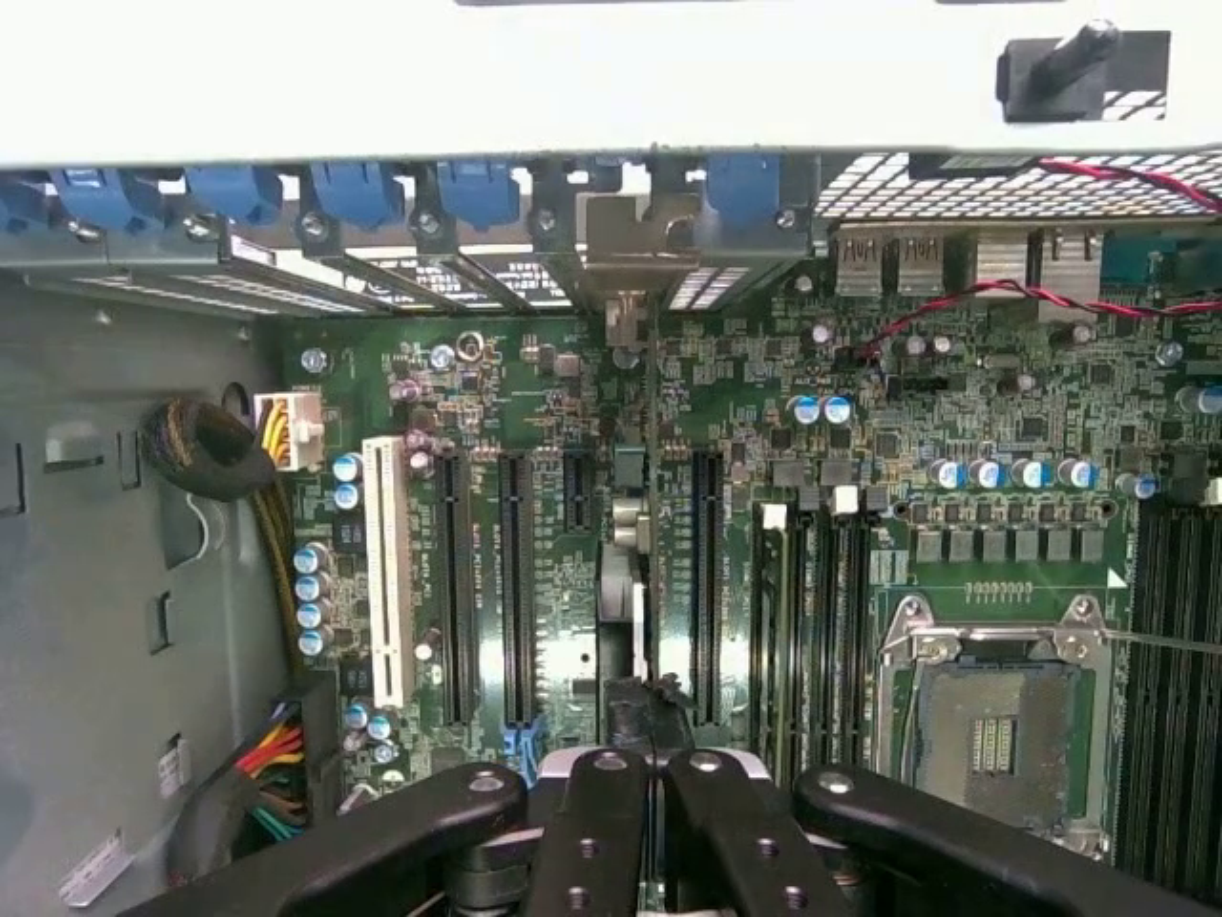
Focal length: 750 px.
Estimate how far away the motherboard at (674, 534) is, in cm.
24.3
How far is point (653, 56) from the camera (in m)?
0.09
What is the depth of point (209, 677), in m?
0.21
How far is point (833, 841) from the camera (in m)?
0.10
